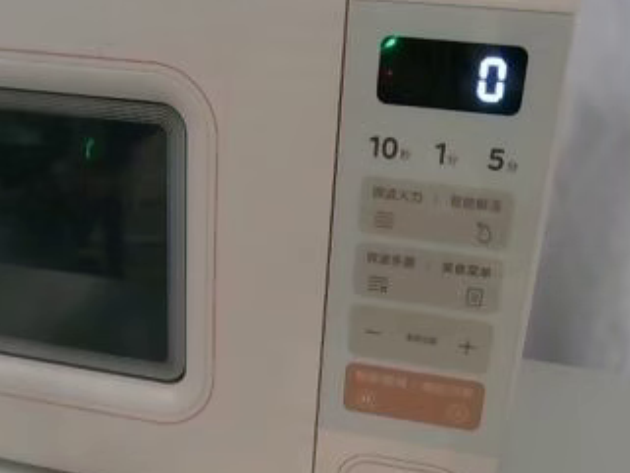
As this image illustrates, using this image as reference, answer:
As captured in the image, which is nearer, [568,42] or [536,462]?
[568,42]

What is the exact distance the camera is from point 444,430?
0.321 meters

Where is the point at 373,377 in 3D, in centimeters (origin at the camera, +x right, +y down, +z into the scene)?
(2.5, 6.0, 32.3)

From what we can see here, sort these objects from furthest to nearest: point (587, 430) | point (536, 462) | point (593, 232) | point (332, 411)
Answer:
point (593, 232) → point (587, 430) → point (536, 462) → point (332, 411)

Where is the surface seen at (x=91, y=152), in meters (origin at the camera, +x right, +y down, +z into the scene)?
(-0.094, -0.035, 0.333)

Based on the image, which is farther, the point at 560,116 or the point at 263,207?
the point at 263,207

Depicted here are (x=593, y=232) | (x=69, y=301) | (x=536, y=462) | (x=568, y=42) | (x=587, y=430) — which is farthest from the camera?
(x=593, y=232)

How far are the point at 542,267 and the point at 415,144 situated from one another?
1.305ft

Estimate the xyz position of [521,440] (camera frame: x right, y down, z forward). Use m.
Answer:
(0.127, 0.125, 0.462)

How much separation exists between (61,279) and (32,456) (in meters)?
0.098

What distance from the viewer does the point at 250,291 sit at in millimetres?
328

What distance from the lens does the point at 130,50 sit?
313mm

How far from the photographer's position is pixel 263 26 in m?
0.298

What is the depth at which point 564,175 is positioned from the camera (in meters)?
0.636

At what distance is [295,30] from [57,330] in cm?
17.9

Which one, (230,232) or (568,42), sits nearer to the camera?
(568,42)

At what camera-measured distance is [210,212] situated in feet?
1.065

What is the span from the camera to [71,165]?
1.107 ft

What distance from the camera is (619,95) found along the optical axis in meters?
0.613

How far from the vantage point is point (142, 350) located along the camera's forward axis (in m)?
0.354

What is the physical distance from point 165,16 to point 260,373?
0.492 ft

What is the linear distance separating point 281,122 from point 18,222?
0.134 metres

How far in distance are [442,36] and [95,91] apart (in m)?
0.140
